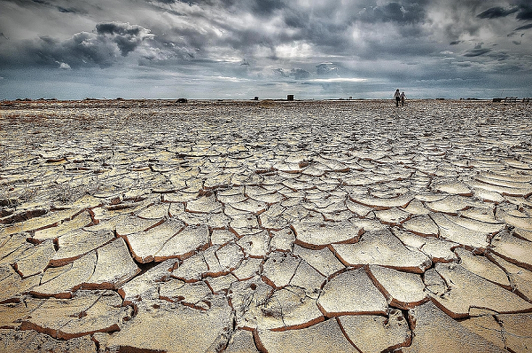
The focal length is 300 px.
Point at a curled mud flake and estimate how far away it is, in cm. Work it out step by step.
Location: (77, 318)
Opposite edges: (22, 324), (126, 309)
Apparent span = √((126 − 22)² + (324 − 309)²) = 105 px
Physical span ≈ 33.0 cm
Distance = focal length × physical span ÷ apparent span = 300 × 33.0 ÷ 105 = 94.3 cm
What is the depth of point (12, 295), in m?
1.00
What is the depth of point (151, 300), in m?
0.99
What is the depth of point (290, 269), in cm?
112.9
